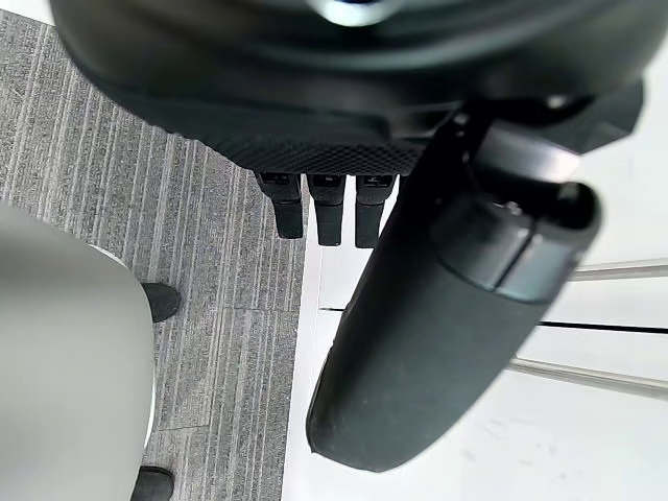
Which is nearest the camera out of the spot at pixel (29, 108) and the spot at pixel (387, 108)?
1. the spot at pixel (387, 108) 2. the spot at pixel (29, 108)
1. the spot at pixel (387, 108)
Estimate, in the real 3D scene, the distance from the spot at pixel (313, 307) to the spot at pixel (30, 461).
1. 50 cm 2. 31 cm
1. 50 cm
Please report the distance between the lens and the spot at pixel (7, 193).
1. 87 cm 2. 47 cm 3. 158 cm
2. 47 cm
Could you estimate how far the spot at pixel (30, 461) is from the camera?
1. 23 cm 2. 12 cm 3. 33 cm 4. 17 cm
2. 12 cm
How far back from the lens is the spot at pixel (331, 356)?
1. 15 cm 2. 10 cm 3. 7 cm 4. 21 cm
3. 7 cm
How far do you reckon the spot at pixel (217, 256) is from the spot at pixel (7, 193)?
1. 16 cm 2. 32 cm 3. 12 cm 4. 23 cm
2. 32 cm
